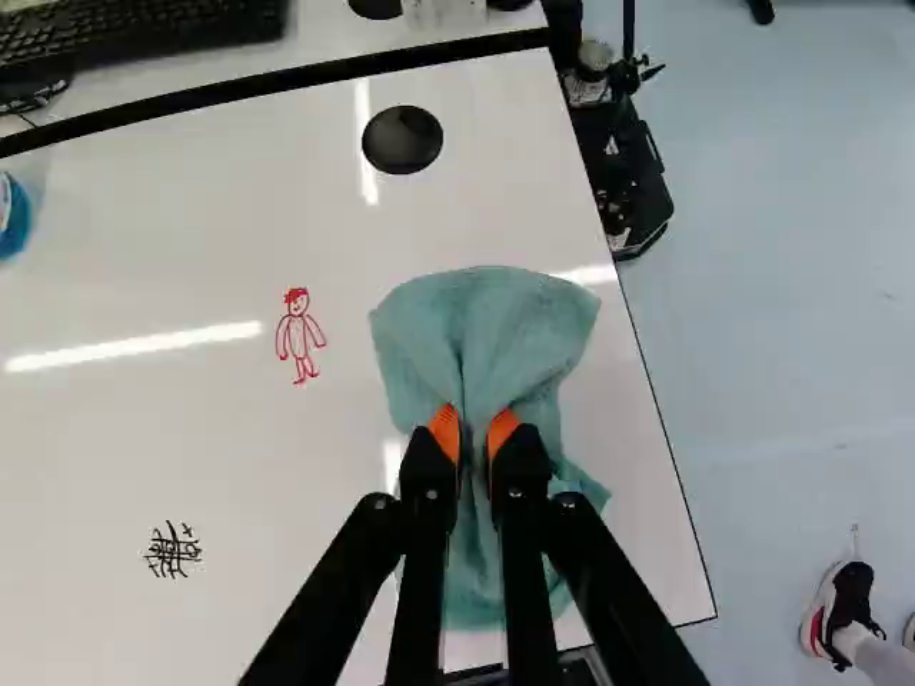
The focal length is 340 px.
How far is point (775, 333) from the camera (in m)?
1.110
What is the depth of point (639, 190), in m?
1.052
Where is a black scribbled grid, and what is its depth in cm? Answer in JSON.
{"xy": [175, 549], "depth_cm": 28.5}
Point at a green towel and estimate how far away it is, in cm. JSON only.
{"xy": [488, 322], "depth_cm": 18.0}
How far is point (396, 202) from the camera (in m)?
0.357
